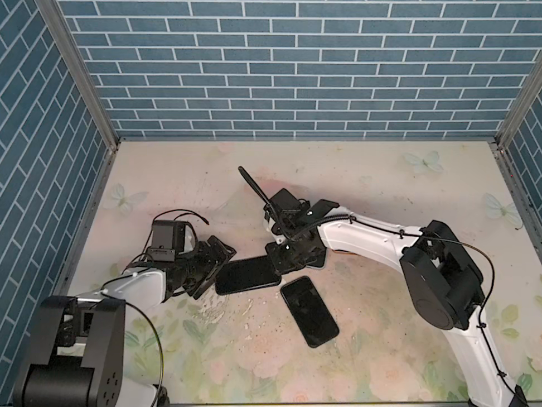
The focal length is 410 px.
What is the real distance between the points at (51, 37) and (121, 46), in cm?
15.5
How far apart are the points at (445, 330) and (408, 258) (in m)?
0.118
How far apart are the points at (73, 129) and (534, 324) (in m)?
1.194
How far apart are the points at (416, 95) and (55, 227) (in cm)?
99.6
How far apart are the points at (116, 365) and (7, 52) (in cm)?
68.5
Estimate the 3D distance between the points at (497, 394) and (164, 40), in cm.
100.1
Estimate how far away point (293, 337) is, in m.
0.866
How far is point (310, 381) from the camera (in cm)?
81.3
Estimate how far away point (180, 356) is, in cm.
84.4
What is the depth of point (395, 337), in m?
0.870
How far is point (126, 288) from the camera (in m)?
0.562
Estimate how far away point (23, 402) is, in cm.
43.4
